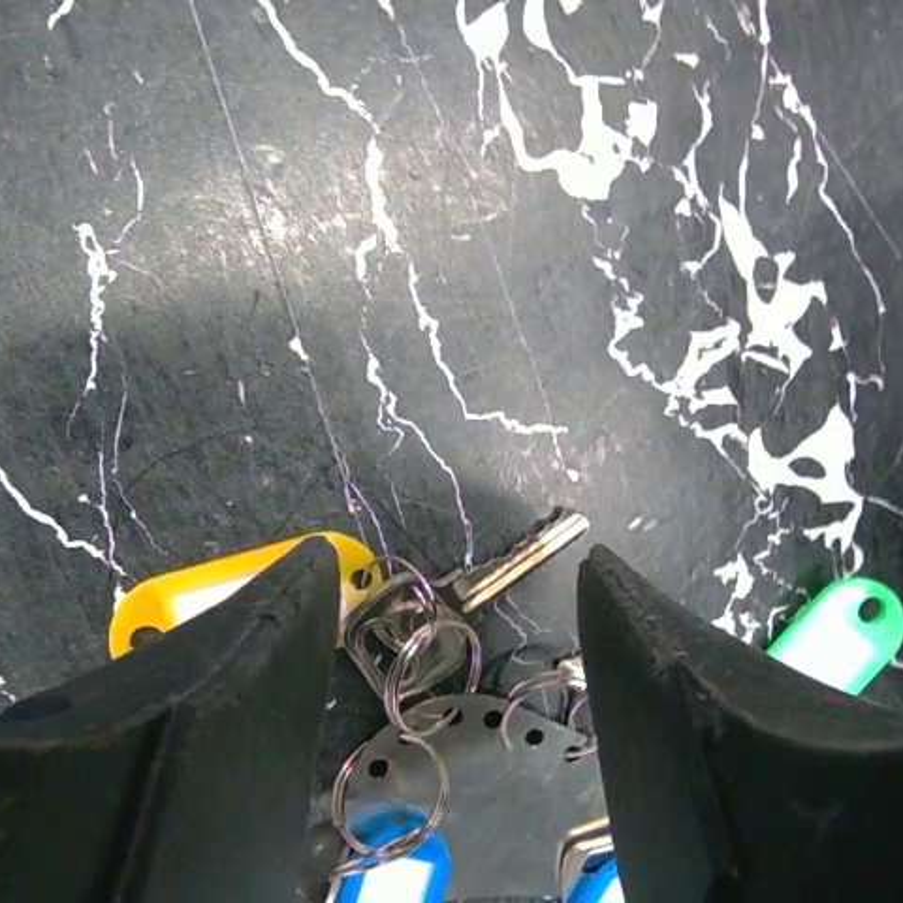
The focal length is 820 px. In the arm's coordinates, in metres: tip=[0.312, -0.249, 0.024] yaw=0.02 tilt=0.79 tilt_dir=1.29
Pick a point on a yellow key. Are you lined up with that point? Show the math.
Yellow key: at (174, 597)
Going straight down, the gripper lands at: (441, 545)
Gap right in the image ≈ -0.049 m
Gap up in the image ≈ -0.005 m
Image right, in the arm's axes = (cos(yaw), sin(yaw)) = (cos(0.02), sin(0.02)) = (1.000, 0.020)
Image up, in the arm's axes = (-sin(yaw), cos(yaw)) = (-0.020, 1.000)
Move = gap right · image right + gap up · image up = -0.049 · (1.000, 0.020) + (-0.005) · (-0.020, 1.000) = (-0.049, -0.006) m
Goal = tip + move = (0.312, -0.249) + (-0.049, -0.006) = (0.263, -0.255) m
Length of the move = √((-0.049)² + (-0.006)²) = 0.049 m
Lined up (within 0.02 m)? 0.049 ≥ 0.02, so no
